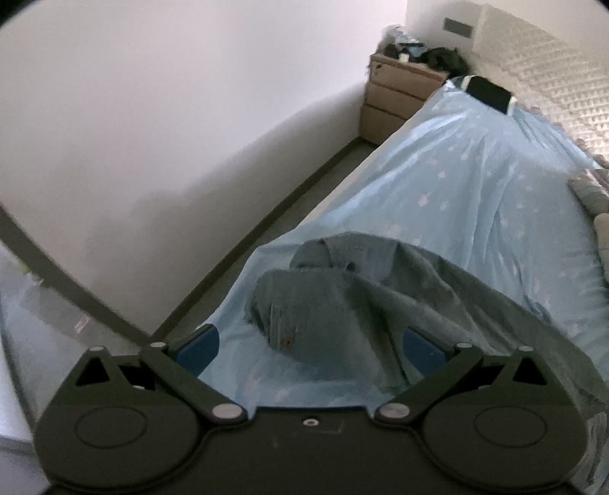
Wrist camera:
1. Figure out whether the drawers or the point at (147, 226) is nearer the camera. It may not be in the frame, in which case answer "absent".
The point at (147, 226).
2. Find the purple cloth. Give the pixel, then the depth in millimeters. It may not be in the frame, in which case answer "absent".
absent
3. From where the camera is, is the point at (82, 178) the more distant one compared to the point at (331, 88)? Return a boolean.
False
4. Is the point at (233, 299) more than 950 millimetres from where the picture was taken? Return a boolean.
False
